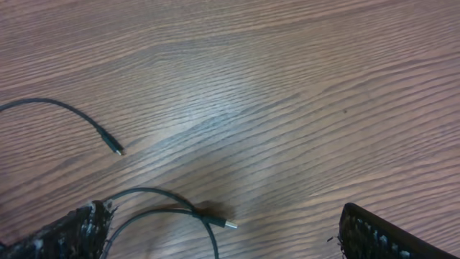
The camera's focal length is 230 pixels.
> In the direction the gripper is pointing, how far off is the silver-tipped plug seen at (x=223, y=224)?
10.7 cm
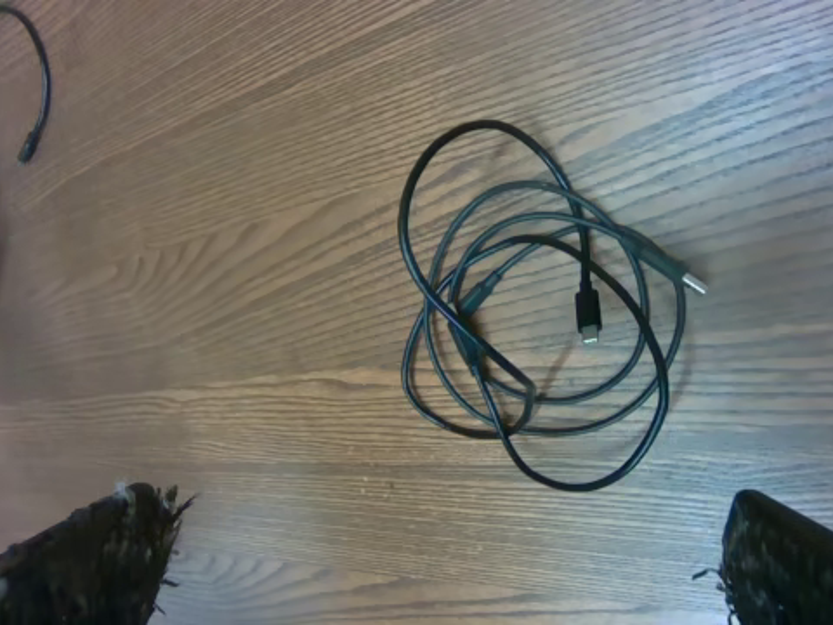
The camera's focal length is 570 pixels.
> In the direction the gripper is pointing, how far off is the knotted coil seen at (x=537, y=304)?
23.4 cm
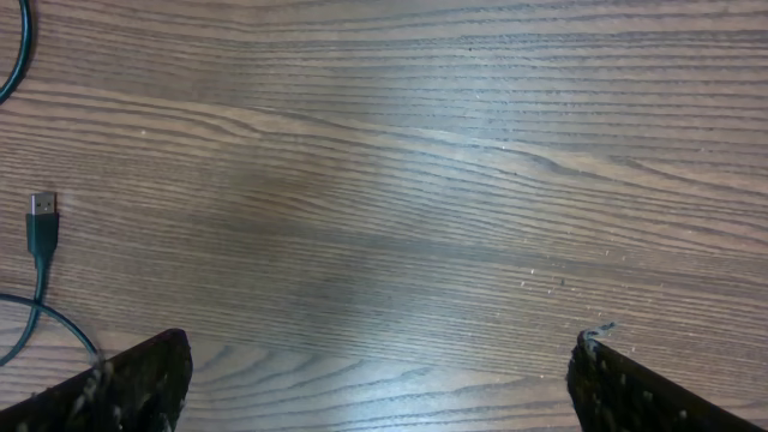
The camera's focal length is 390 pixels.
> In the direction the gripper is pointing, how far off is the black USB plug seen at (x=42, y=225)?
14.7 cm
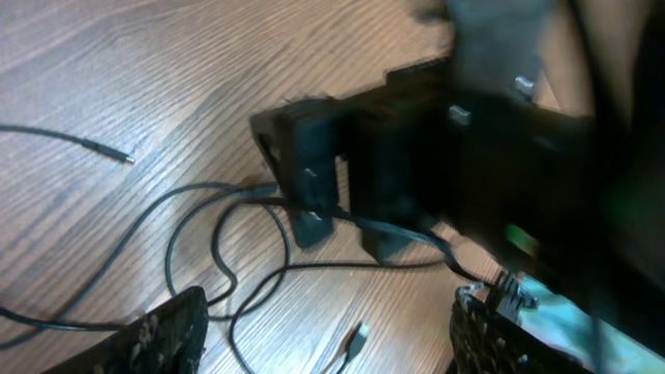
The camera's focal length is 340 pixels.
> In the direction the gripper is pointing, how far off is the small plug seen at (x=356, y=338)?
21.5 cm
